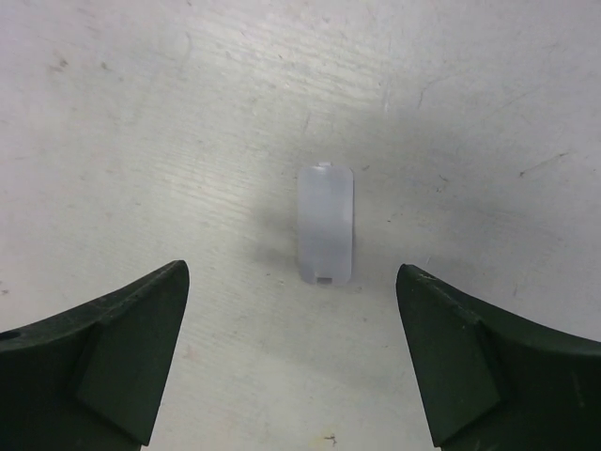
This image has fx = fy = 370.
Find the true width of the small white battery cover. A rough figure will do.
Answer: 3 cm
Roughly how long would you say the small white battery cover is?
A) 12 cm
B) 3 cm
C) 6 cm
D) 24 cm
Answer: C
